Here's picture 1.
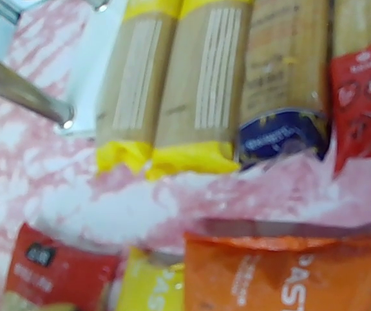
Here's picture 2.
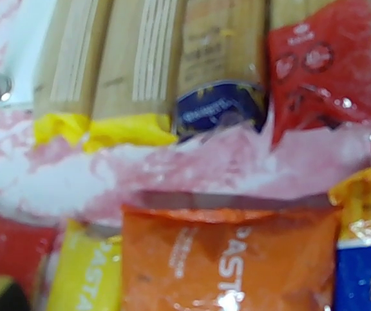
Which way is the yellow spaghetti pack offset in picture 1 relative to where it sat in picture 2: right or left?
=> right
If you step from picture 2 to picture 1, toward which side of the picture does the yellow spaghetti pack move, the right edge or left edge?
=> right edge
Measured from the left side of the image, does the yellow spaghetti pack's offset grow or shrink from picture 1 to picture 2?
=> shrink
